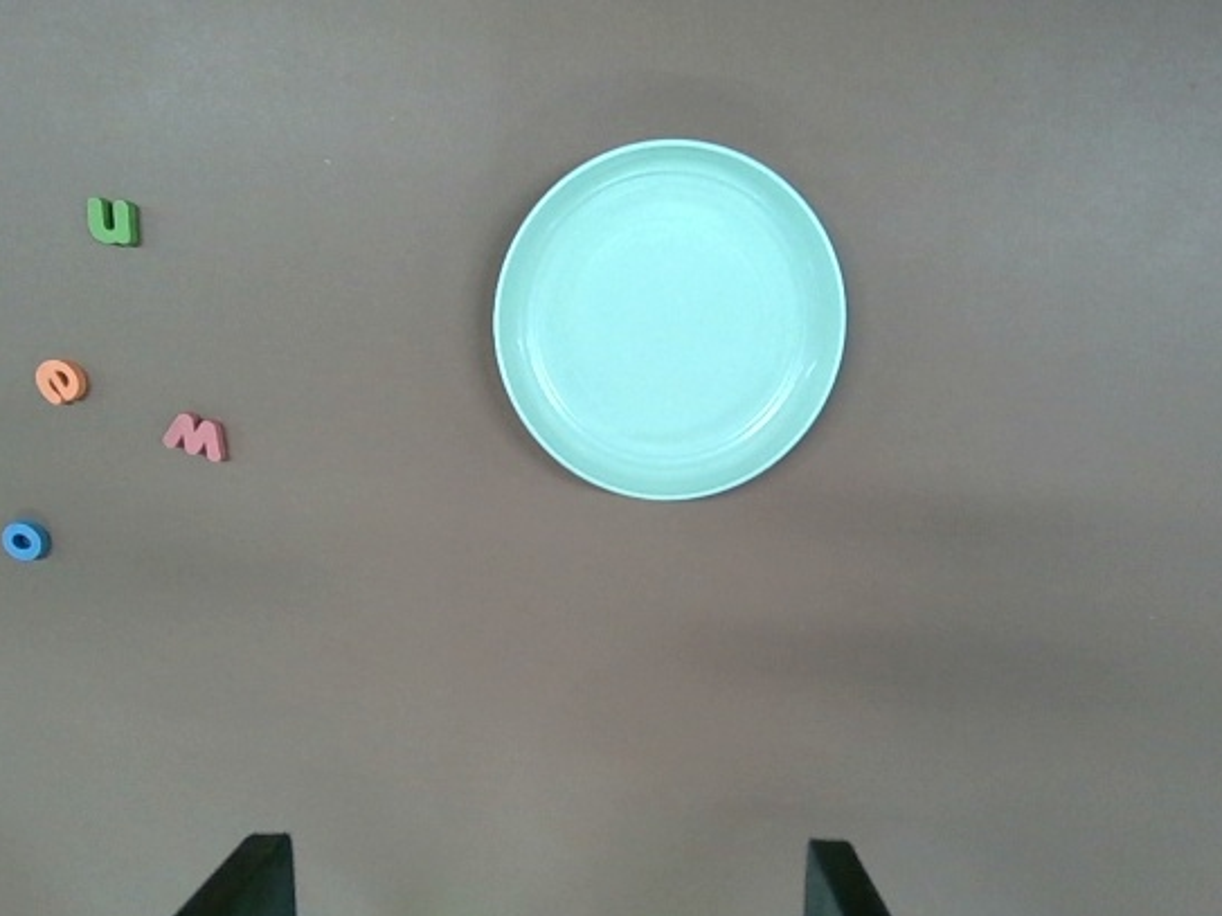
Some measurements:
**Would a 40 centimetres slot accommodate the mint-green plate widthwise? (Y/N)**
Y.

